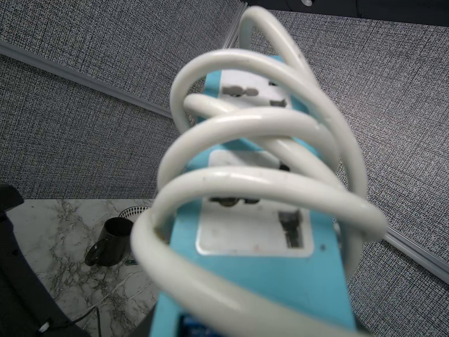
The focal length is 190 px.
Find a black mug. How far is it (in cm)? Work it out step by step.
Position in the image: (106, 252)
Edges: (99, 237), (124, 252)
Size in pixels = √((124 - 99)² + (252 - 237)²) = 29 px
Actual size ≈ 8.1 cm
Distance = focal length · actual size / size in pixels = 190 · 8.1 / 29 = 53.1 cm
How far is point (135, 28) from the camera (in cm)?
68.3
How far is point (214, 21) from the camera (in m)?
0.850
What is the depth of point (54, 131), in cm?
65.3
